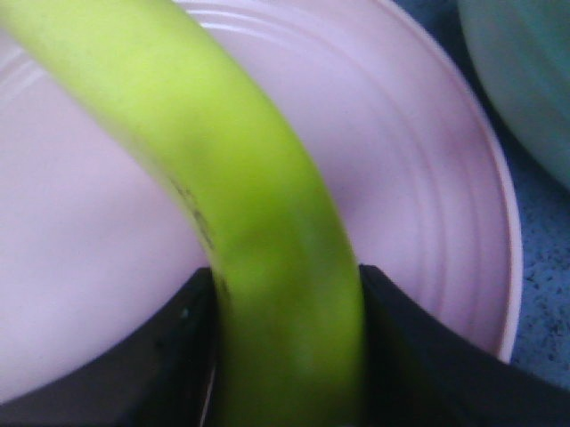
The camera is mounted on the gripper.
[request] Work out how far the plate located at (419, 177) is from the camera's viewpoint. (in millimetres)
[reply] Somewhere near 146 millimetres.
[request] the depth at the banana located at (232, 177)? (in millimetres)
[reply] 92 millimetres.
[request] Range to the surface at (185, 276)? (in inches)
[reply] 5.4 inches, roughly.
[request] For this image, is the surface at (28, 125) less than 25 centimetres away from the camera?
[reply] yep
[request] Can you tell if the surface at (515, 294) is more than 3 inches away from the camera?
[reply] yep
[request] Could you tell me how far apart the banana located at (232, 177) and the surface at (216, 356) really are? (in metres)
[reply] I'd say 0.041 metres.
